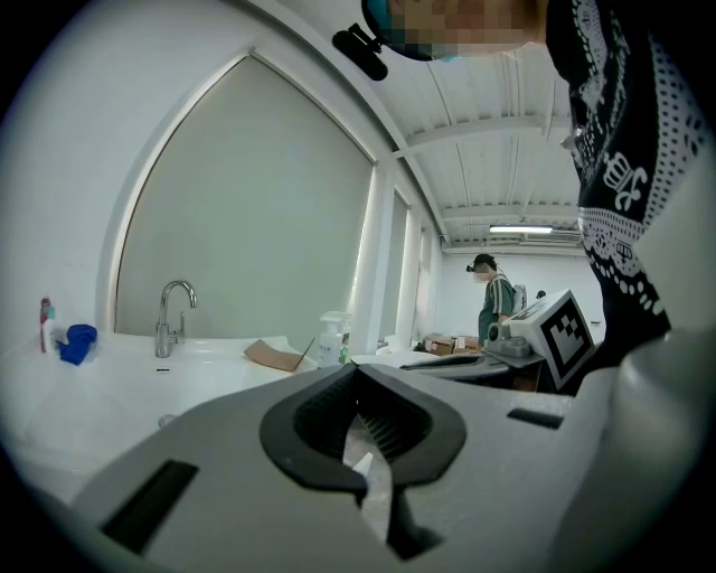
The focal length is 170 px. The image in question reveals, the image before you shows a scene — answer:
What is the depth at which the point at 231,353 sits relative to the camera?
1.775ft

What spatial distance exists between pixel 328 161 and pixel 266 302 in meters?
1.27

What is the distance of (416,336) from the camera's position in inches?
111.72

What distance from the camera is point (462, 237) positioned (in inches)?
132.24

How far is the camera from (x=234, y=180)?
688 millimetres

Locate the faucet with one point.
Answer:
(165, 340)

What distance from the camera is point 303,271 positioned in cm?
110.4

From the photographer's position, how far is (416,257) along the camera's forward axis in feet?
8.03

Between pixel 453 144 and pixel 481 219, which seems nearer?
pixel 453 144

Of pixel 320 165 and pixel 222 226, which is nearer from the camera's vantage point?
pixel 222 226

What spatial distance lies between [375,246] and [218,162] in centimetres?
131.3

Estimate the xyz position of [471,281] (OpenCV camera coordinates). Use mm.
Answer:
(2373, -34, 3054)

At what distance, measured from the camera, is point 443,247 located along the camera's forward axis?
11.184 ft

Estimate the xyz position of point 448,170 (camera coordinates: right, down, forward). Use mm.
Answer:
(1400, -1708, 2085)

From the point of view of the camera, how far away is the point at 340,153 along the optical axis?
141.0 cm

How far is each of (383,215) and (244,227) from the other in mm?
1272

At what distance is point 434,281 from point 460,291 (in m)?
0.68
